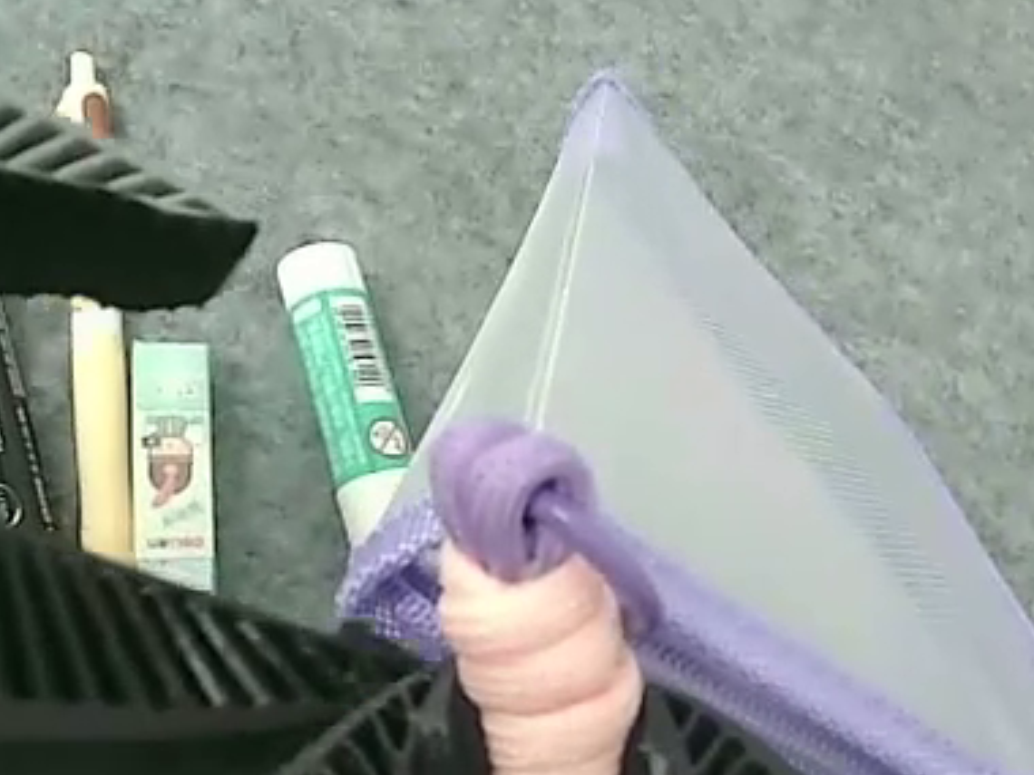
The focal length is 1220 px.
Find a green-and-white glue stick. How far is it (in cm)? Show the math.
Position in the image: (346, 373)
Endpoints: (311, 400), (393, 378)
Apparent size = sqrt((393 - 311)**2 + (400 - 378)**2) = 85 px
Actual size ~ 2.0 cm
Distance from the camera = focal length * actual size / apparent size = 1220 * 2.0 / 85 = 28.7 cm
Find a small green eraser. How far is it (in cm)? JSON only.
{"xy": [172, 460], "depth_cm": 27.2}
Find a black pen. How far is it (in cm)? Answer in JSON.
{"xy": [4, 417], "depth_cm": 26.8}
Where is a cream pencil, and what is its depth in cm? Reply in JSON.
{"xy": [96, 428], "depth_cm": 27.4}
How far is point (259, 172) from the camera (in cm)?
31.7
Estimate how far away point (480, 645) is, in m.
0.105
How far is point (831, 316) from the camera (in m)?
0.360
